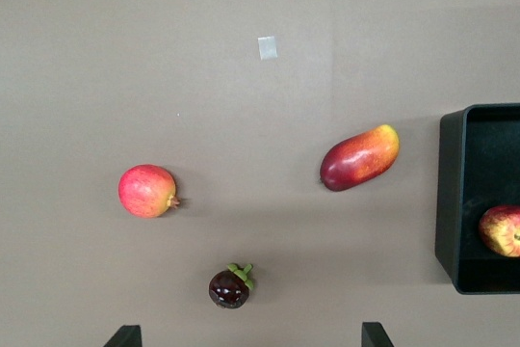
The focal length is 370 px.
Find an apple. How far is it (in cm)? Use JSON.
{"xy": [510, 231], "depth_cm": 49.7}
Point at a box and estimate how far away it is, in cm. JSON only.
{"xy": [450, 197], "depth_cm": 50.2}
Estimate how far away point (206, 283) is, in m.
0.603
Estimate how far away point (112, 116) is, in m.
0.559
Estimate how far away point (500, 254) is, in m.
0.569
